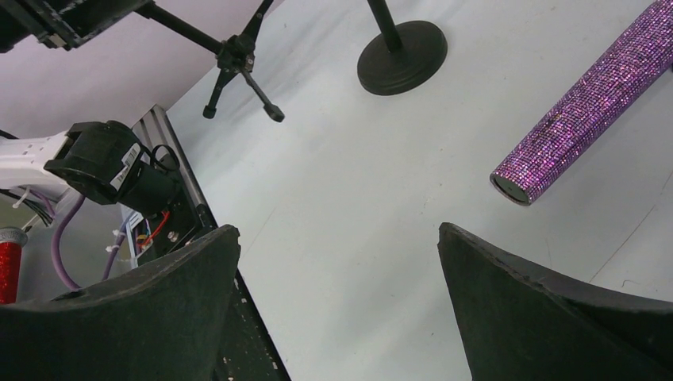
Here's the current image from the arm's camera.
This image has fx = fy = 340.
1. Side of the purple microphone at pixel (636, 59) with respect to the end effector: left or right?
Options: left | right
right
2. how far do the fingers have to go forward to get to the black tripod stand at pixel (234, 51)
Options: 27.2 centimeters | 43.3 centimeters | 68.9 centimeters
27.2 centimeters
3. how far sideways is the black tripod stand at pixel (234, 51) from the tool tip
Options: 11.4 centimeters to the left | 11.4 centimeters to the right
11.4 centimeters to the left
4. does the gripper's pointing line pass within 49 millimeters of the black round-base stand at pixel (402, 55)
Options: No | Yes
No
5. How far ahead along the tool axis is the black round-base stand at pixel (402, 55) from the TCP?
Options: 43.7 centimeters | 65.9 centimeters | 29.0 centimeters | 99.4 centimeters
29.0 centimeters
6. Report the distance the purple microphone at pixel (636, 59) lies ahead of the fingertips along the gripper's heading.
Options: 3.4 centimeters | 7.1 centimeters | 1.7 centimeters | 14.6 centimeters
14.6 centimeters
